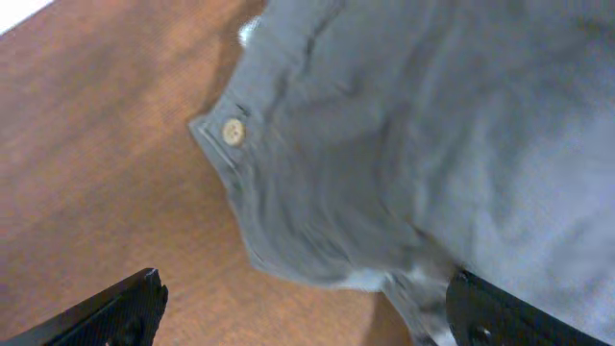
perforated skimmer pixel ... Not in view.
